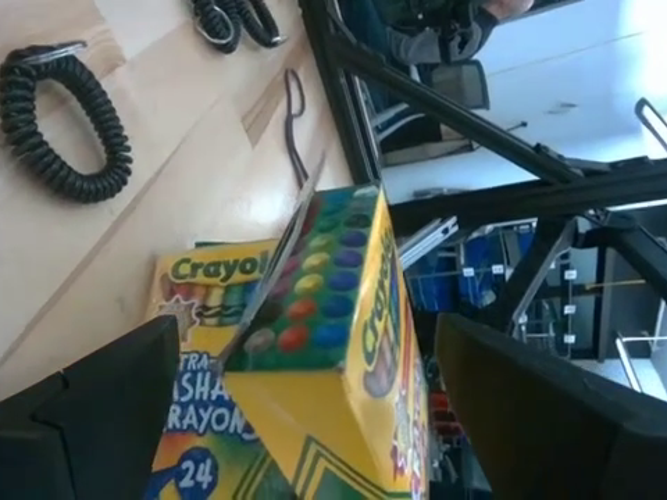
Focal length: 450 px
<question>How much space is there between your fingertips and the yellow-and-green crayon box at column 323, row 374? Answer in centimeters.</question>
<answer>2.2 centimeters</answer>
